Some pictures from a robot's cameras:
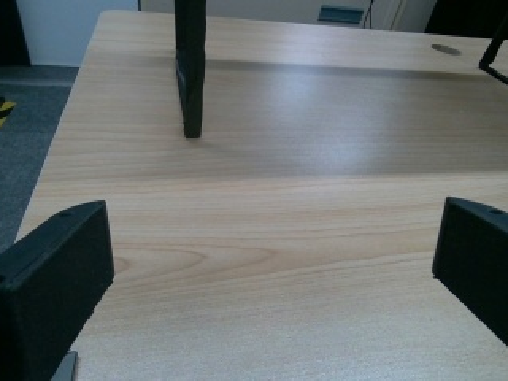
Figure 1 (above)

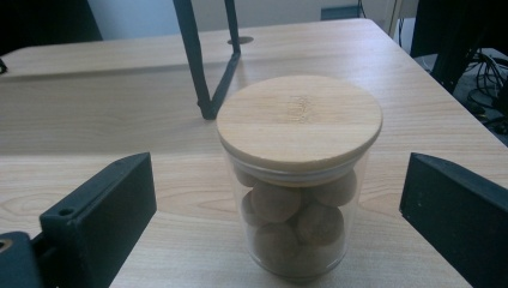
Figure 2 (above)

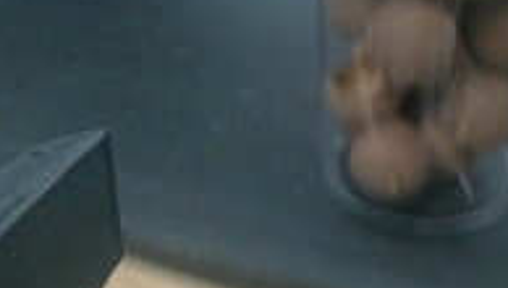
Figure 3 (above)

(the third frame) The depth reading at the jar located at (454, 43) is 13.1 centimetres.
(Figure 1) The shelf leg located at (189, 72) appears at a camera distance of 22.3 centimetres.
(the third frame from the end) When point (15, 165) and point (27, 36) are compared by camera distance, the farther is point (27, 36).
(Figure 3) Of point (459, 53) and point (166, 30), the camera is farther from point (166, 30).
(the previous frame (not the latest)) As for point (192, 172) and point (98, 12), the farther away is point (98, 12).
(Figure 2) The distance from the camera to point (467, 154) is 26.1 centimetres.
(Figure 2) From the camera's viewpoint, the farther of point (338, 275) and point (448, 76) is point (448, 76).
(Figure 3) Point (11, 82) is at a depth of 25.0 centimetres.
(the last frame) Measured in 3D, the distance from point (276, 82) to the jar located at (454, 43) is 11.4 centimetres.
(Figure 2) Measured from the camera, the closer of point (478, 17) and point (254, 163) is point (254, 163).
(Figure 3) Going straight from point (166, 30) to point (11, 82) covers 7.3 centimetres.
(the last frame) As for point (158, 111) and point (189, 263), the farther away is point (158, 111).
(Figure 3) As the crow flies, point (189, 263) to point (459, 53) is 9.4 centimetres.
